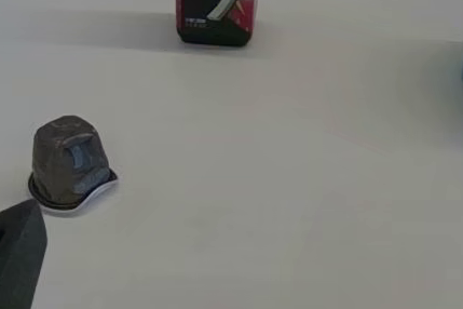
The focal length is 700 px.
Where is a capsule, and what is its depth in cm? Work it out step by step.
Location: (71, 162)
Endpoints: (46, 122), (81, 205)
Size in the image = √((81 - 46)² + (205 - 122)²) = 90 px
Physical size ≈ 3.5 cm
Depth = focal length · physical size / size in the image = 700 · 3.5 / 90 = 27.2 cm
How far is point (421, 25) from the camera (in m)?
0.431
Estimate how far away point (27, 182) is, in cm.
28.8
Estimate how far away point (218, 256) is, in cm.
26.5
